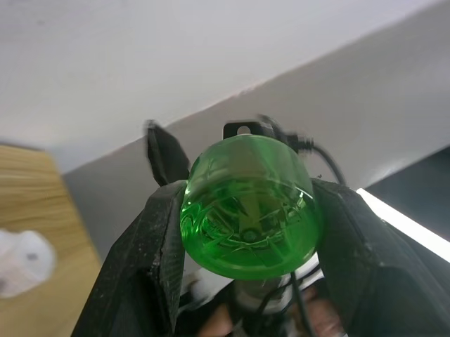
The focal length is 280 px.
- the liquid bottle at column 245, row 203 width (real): 0.039 m
